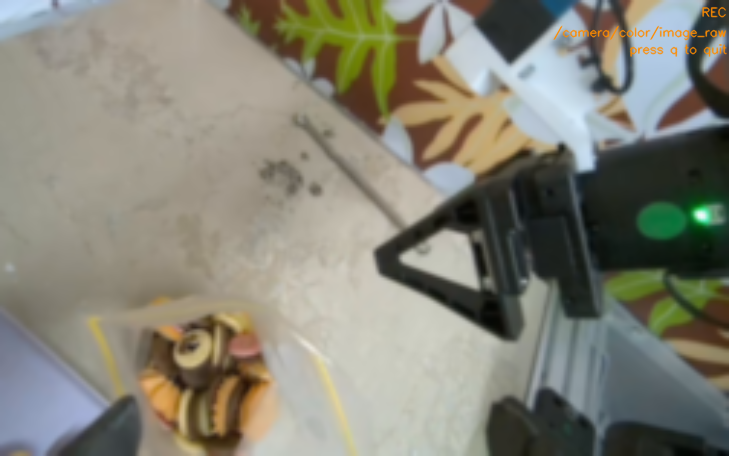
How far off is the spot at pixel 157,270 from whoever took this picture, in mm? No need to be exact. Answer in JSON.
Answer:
{"estimate_mm": 330}
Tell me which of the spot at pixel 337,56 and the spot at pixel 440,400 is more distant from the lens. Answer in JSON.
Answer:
{"estimate": "spot at pixel 337,56"}
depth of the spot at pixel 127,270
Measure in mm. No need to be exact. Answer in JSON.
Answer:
{"estimate_mm": 318}
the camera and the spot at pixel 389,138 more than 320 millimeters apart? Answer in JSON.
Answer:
{"estimate": true}
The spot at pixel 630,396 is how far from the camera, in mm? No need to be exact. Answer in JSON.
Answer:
{"estimate_mm": 525}
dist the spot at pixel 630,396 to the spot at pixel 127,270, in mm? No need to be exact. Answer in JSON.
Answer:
{"estimate_mm": 613}
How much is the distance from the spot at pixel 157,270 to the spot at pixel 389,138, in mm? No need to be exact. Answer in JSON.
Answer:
{"estimate_mm": 410}
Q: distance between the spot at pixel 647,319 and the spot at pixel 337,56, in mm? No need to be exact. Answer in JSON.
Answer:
{"estimate_mm": 584}
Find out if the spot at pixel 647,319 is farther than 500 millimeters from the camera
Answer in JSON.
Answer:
{"estimate": true}
